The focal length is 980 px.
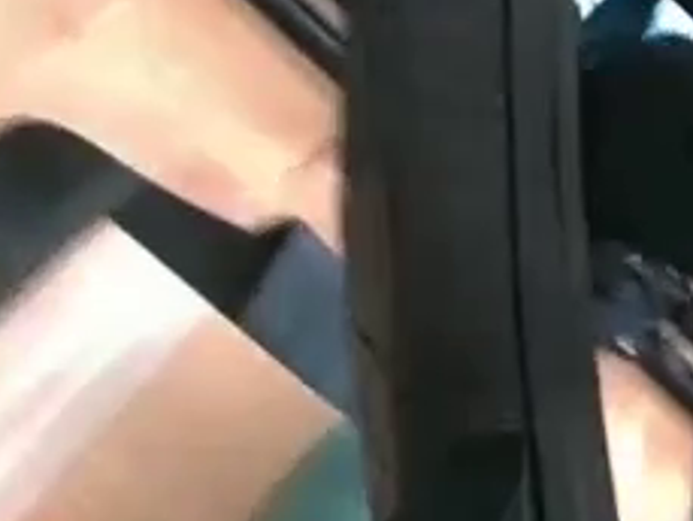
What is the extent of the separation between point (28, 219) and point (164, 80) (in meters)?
0.133

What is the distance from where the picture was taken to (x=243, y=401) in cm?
34.5

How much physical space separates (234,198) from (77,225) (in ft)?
0.680

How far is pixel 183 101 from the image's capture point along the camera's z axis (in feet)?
1.872

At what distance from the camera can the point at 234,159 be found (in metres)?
0.570

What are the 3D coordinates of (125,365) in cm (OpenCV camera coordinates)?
(-6.8, 3.4, 33.7)

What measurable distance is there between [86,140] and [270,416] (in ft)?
0.781

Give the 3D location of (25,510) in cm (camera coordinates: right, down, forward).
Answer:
(-9.0, 7.3, 30.5)

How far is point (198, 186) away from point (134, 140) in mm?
38

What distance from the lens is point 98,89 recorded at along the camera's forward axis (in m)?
0.550

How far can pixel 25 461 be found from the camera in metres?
0.312

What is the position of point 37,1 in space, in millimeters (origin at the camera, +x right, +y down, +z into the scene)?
(-154, -132, 556)

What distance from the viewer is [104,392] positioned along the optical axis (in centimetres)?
33.0

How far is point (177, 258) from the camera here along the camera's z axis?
0.496 m

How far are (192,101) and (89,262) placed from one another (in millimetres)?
241

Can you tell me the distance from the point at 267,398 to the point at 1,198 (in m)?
0.193

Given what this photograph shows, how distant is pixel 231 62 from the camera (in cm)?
59.6

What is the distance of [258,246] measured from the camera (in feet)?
1.659
